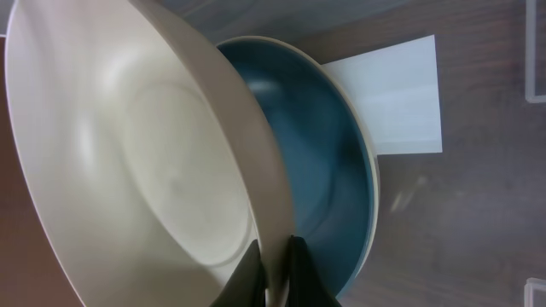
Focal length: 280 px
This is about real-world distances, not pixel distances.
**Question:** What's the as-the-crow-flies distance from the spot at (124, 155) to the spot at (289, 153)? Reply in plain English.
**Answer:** Around 11.9 cm, point to point.

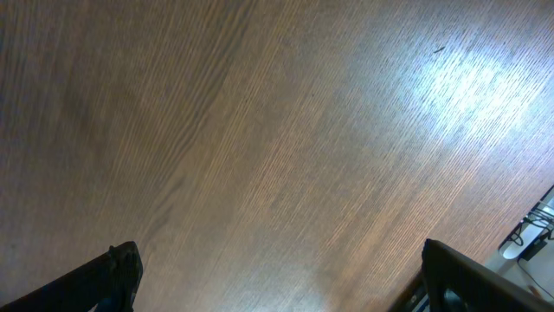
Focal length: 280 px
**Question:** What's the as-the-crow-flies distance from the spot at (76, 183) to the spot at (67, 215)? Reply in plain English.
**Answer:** Around 4.4 cm, point to point.

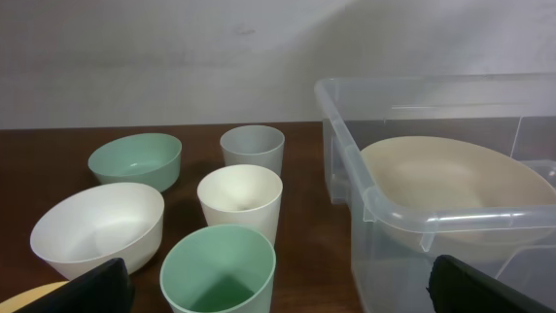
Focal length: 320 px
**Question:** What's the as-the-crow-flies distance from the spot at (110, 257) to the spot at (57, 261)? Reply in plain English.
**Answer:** Around 4.1 cm, point to point.

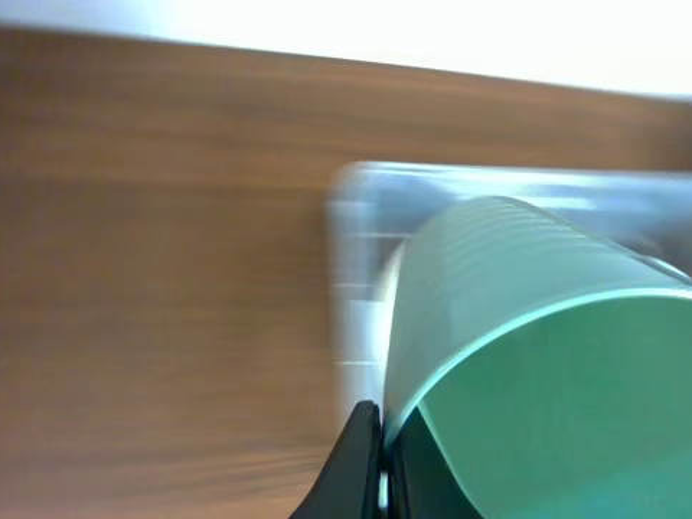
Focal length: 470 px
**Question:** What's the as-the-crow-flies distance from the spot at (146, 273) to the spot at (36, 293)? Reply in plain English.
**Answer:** Around 8.5 cm, point to point.

